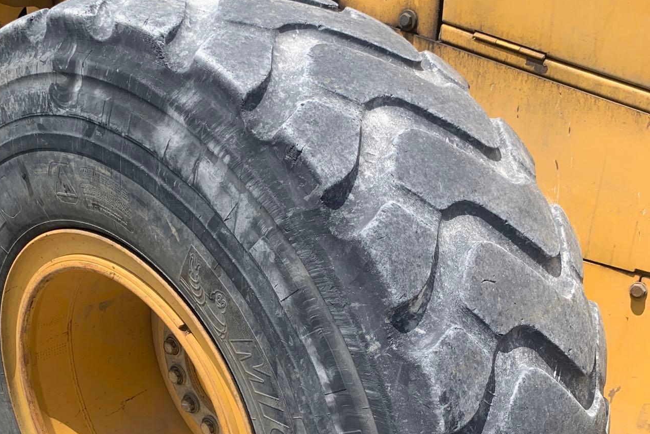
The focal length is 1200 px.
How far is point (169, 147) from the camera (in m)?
1.591
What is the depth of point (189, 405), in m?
2.193
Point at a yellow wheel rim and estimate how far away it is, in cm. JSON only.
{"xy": [131, 419], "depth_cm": 218.7}
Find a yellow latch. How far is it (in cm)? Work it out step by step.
Position in the image: (509, 47)
Opposite edges: (473, 33), (545, 58)
Apparent span = √((545 − 473)² + (58 − 33)²) = 76 px
Actual span ≈ 11.9 cm
Depth = focal length × actual span ÷ apparent span = 1200 × 11.9 ÷ 76 = 187.9 cm
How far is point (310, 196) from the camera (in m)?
1.482
